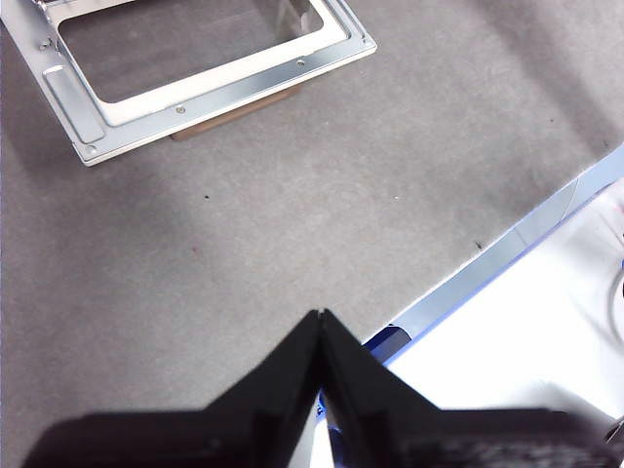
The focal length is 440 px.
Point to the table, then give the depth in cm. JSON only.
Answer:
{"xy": [244, 245], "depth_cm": 38.9}

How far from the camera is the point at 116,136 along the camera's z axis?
1.120 feet

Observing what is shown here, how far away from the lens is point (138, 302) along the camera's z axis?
0.352 metres

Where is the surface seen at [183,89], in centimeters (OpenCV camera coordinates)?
(-11.3, -12.1, 37.0)

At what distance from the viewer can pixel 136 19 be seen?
429 millimetres

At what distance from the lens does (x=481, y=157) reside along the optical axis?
0.492m

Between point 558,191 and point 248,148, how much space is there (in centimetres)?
35.2

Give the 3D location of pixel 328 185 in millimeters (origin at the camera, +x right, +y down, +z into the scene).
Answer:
(9, -48, 430)

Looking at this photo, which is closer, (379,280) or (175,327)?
(175,327)

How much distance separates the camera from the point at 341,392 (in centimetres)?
8.7

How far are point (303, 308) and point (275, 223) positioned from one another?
0.266 feet

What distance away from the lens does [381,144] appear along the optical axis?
461mm

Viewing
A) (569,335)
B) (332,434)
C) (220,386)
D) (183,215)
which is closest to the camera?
(332,434)

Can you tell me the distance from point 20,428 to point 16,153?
21.3 cm

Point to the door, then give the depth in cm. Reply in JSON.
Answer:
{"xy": [89, 118], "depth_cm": 34.0}

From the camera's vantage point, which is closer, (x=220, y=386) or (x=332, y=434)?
(x=332, y=434)

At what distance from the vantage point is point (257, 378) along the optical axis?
90mm

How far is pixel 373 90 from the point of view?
1.579 feet

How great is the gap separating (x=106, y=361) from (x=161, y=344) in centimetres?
3.9
